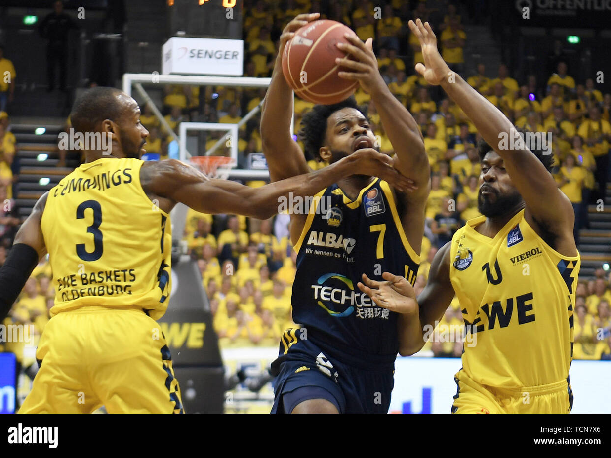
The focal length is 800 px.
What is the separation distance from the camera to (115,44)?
507 inches

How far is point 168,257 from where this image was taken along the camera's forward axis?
399cm

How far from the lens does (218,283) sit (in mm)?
9889

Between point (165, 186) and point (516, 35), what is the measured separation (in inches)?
477

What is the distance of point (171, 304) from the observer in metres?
7.26

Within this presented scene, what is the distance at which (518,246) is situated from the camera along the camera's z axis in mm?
4224

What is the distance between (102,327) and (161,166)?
82cm

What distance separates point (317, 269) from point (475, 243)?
907mm

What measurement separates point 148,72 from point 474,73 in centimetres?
553

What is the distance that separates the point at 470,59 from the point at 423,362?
762cm

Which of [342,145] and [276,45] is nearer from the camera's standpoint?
[342,145]

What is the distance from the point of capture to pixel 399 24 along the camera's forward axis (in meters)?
13.9

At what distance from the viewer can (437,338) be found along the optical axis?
30.0 ft

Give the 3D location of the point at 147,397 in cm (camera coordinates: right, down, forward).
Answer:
(-72, 76, 363)

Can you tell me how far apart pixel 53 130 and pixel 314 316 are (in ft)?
31.6

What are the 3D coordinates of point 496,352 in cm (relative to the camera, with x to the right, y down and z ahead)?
(99, 64, 415)

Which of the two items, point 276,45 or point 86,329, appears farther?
point 276,45

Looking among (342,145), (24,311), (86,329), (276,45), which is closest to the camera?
(86,329)

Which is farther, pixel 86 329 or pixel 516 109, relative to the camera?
pixel 516 109

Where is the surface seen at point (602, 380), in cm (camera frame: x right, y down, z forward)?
(319, 163, 862)

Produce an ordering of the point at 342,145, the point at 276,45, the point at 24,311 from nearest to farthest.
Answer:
the point at 342,145, the point at 24,311, the point at 276,45

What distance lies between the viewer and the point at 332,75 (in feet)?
12.9

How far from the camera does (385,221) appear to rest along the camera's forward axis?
4258 millimetres
